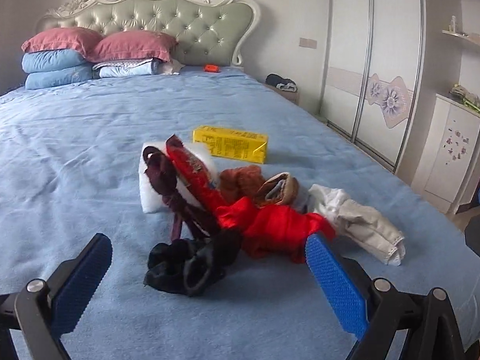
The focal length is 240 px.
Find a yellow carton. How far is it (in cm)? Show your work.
Pixel: (230, 143)
Edges: (192, 137), (267, 149)
Apparent span = sqrt((267 - 192)^2 + (149 - 137)^2) = 76 px
Actual span: about 12.1 cm
Distance from the camera = focal length * actual span / apparent span = 240 * 12.1 / 76 = 38.2 cm
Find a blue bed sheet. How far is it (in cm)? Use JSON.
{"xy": [261, 344], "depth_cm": 12.8}
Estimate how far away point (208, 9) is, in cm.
172.5
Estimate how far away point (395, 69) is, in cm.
119.1
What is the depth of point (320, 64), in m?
2.085
